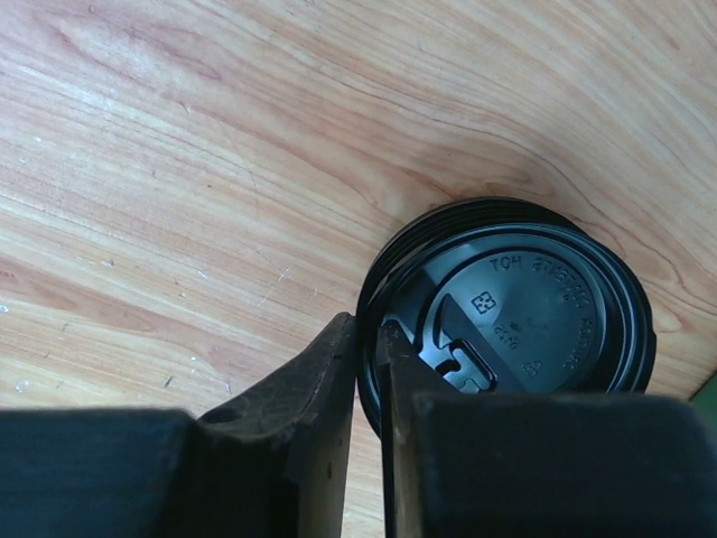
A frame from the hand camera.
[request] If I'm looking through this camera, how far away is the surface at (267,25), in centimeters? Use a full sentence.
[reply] The surface at (267,25) is at a depth of 13.8 cm.
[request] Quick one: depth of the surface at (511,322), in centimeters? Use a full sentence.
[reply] The distance from the camera to the surface at (511,322) is 16.3 cm.
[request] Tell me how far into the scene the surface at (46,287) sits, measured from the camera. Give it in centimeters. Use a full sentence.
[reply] In this image, the depth of the surface at (46,287) is roughly 17.9 cm.
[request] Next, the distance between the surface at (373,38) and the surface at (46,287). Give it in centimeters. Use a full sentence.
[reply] The surface at (46,287) lies at a distance from the surface at (373,38) of about 14.4 cm.
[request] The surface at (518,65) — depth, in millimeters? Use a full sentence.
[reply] Measured from the camera, the surface at (518,65) is 146 mm away.
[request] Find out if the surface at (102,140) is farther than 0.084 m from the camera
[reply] yes
